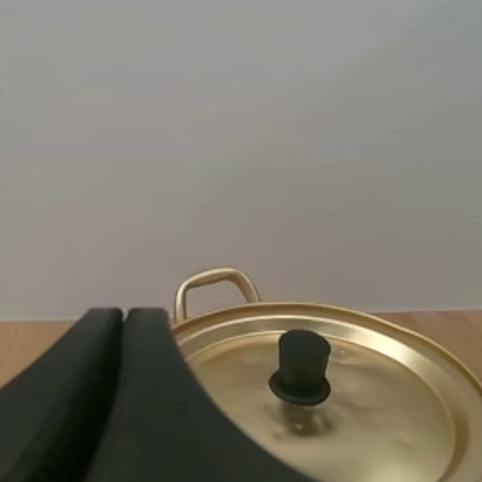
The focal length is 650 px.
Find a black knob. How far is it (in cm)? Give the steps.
Location: (301, 384)
Edge pixels: (300, 329), (300, 404)
Apparent span = 404 − 329 = 75 px
Physical span ≈ 3.3 cm
Distance from the camera = focal length × physical span ÷ apparent span = 650 × 3.3 ÷ 75 = 28.6 cm
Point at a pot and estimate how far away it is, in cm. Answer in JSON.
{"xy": [353, 398], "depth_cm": 29.6}
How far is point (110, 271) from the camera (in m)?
0.501
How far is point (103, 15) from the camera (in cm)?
44.0
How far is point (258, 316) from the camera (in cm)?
37.0
